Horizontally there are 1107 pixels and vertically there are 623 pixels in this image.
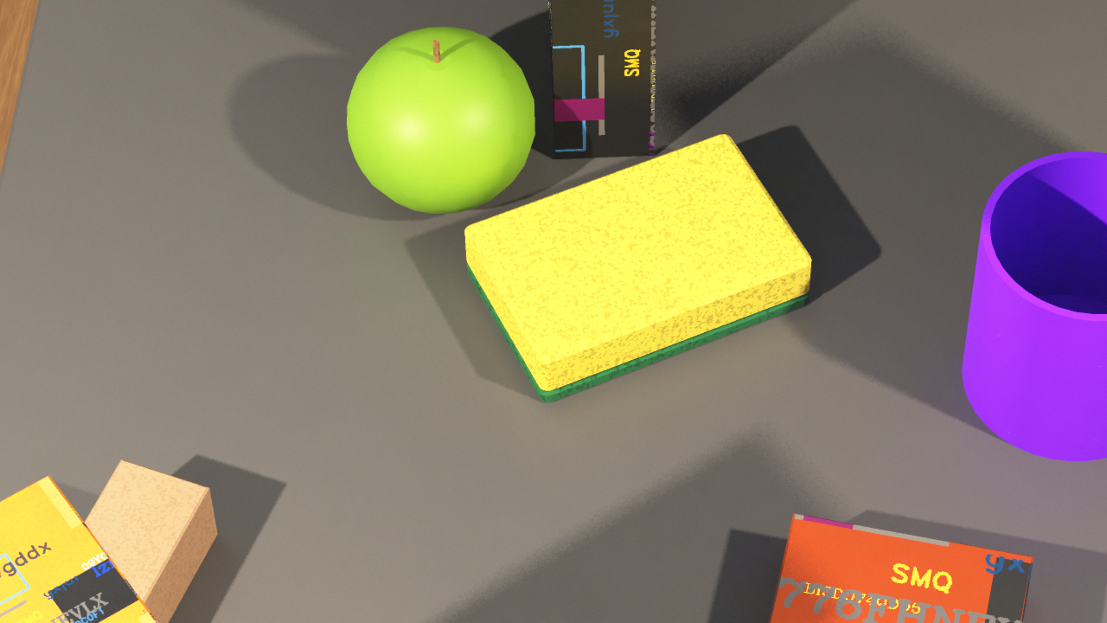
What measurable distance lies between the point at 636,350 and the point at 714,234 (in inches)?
2.14

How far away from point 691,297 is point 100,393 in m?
0.220

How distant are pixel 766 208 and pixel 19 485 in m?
0.292

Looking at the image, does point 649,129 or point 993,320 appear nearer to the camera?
point 993,320

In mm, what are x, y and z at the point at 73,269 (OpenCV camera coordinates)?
(-182, -16, 1208)

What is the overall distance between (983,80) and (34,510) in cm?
50.3

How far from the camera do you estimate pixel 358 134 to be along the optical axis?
3.905 feet

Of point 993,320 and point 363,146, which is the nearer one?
point 993,320

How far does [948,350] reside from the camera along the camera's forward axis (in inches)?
46.32

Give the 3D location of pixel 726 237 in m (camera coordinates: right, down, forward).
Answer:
(0.064, -0.027, 1.178)

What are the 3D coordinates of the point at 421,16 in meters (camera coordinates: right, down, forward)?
(-0.053, -0.119, 1.287)

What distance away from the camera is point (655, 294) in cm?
116.2

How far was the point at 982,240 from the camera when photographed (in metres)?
1.104

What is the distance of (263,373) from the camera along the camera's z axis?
3.857 ft

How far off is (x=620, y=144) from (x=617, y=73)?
41 millimetres

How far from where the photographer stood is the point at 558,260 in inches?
46.16

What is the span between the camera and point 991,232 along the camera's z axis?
112.5 centimetres

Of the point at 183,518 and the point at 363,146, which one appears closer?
the point at 183,518

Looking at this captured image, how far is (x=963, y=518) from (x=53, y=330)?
1.128ft

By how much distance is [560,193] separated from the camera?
46.95 inches

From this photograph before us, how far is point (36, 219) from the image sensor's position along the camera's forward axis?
122.4cm
